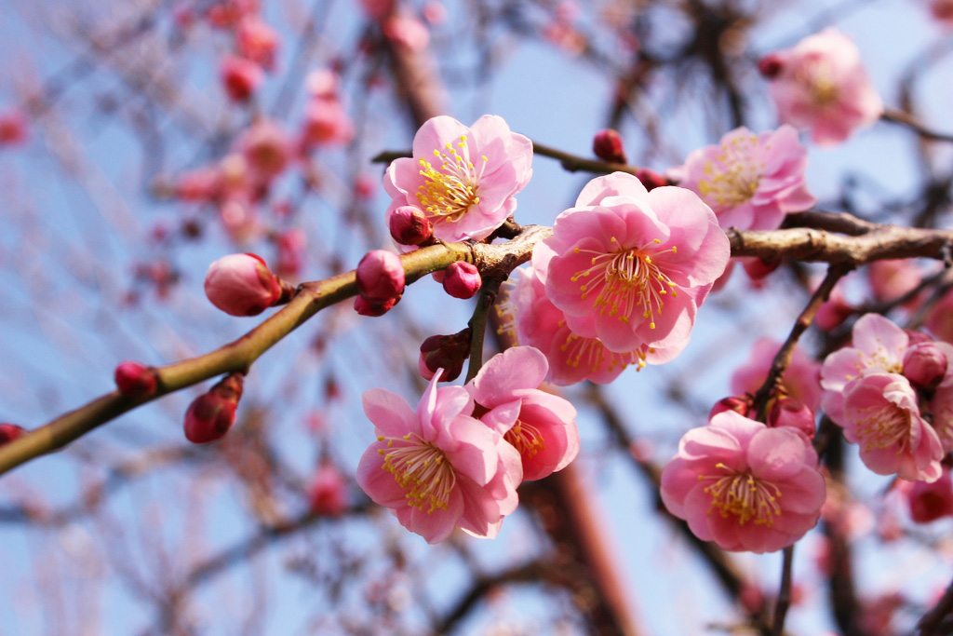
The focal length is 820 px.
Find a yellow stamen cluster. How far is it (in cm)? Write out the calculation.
Pixel: (626, 282)
Edges: (577, 272), (677, 294)
Span in pixels = √((677 - 577)² + (294 - 272)²) = 102 px
Physical span ≈ 1.6 cm
Depth = focal length · physical span / span in pixels = 820 · 1.6 / 102 = 12.9 cm
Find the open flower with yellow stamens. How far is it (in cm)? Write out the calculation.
Pixel: (634, 263)
Edges: (548, 294), (719, 230)
Span in pixels = √((719 - 548)² + (294 - 230)²) = 183 px
Physical span ≈ 2.7 cm
Depth = focal length · physical span / span in pixels = 820 · 2.7 / 183 = 12.1 cm
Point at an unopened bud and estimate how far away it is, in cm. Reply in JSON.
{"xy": [242, 284], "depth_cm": 10.1}
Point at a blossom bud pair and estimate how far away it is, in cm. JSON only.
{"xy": [213, 411], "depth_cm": 9.6}
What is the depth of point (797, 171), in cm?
15.8
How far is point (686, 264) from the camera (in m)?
0.12
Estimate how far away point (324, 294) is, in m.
0.10
